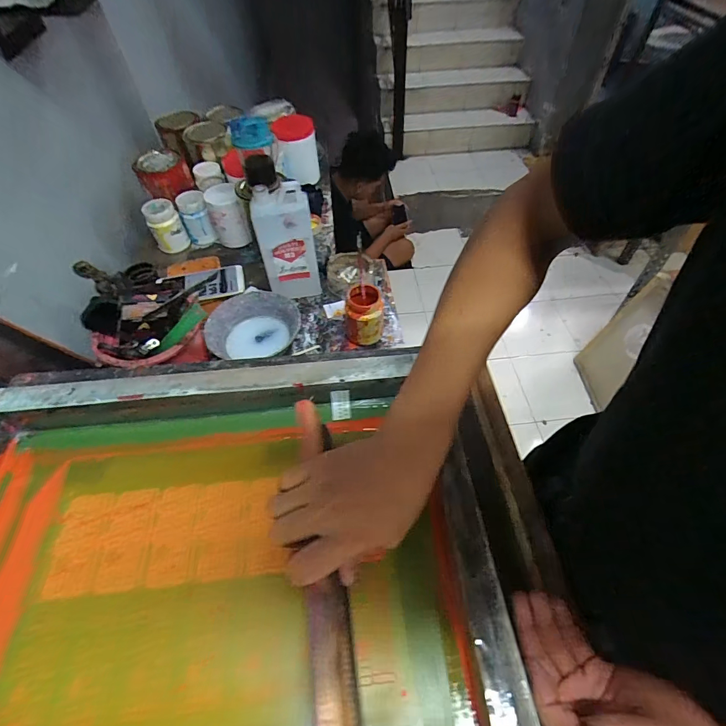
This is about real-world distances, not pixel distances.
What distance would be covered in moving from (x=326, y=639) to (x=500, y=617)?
137mm

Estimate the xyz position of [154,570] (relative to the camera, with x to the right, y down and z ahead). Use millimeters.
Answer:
(-189, 188, 368)

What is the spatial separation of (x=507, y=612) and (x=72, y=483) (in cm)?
42.8

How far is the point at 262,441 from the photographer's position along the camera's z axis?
443mm

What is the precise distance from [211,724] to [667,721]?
1.020ft

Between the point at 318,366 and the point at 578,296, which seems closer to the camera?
the point at 318,366

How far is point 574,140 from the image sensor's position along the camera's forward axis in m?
0.273

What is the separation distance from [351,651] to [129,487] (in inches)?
10.76

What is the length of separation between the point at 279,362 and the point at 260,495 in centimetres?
17.1

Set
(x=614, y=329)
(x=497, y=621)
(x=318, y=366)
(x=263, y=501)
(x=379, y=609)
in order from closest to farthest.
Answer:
(x=497, y=621) → (x=379, y=609) → (x=263, y=501) → (x=318, y=366) → (x=614, y=329)

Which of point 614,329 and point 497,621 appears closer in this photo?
point 497,621

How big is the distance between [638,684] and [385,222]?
210.2 centimetres

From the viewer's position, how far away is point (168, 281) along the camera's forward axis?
0.738 m

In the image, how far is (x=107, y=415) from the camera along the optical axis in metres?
0.442

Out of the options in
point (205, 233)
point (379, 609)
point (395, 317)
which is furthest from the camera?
point (205, 233)

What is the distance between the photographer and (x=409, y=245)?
6.585 feet

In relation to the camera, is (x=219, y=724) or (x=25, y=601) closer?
(x=219, y=724)

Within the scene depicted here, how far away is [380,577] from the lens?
36.3cm

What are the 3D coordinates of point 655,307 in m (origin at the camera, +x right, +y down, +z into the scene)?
(1.015, -0.197, 1.368)

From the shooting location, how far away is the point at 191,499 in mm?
407

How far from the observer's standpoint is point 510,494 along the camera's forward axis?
1.393 feet

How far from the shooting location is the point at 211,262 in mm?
789

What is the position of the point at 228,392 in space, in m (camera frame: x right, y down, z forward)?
(-0.146, 0.031, 0.437)
